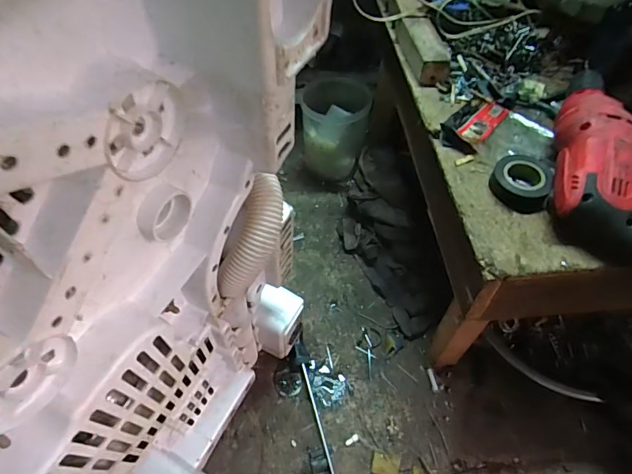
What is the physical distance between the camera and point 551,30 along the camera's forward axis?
1.903ft

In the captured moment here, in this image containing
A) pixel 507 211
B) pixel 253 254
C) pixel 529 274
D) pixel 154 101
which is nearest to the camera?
pixel 154 101

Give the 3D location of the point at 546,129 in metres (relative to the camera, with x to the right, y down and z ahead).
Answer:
(0.278, -0.130, 0.497)

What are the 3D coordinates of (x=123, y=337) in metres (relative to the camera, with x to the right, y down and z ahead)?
(-0.126, 0.066, 0.270)

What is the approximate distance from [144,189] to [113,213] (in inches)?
2.25

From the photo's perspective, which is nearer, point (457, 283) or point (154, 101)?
point (154, 101)

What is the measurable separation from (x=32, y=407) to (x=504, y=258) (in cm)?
38.5

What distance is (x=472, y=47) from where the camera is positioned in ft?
1.929

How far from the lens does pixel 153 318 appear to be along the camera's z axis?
0.961 feet

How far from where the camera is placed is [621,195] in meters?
0.370

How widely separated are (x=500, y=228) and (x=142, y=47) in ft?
1.167

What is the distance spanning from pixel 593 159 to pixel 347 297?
1.461 ft

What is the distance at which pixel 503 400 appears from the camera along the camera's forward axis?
0.632 meters

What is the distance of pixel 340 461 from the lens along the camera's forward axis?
1.920 feet

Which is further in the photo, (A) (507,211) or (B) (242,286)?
(A) (507,211)

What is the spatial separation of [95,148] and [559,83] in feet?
1.932

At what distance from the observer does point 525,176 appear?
0.452 metres

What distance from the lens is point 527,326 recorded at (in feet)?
2.017

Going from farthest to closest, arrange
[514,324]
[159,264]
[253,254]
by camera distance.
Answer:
[514,324]
[253,254]
[159,264]

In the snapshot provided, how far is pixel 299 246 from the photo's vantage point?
2.648 ft

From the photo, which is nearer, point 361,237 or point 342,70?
point 361,237

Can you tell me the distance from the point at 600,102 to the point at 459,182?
6.40 inches

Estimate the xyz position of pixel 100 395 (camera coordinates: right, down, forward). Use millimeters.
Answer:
(-133, 97, 253)
